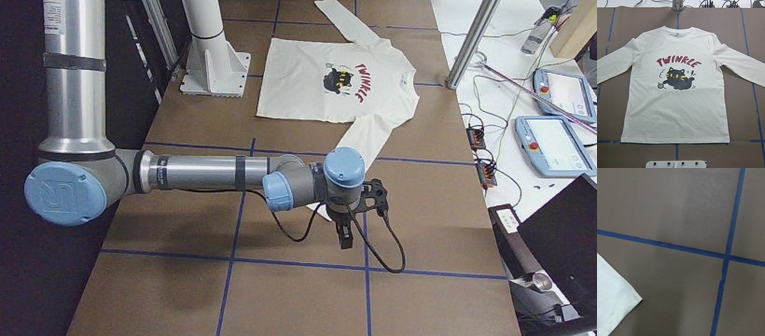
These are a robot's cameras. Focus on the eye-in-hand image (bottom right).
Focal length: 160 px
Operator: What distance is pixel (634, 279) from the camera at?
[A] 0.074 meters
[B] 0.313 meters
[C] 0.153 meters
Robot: [B]
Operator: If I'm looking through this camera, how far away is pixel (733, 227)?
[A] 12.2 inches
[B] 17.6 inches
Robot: [A]
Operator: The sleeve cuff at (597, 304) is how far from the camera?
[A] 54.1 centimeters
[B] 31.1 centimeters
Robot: [B]
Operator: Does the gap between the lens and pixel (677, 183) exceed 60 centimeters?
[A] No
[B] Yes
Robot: [A]
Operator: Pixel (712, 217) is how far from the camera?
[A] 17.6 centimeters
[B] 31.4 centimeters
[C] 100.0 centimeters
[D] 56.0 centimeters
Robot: [B]
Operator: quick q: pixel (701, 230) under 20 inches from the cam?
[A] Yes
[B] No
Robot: [A]
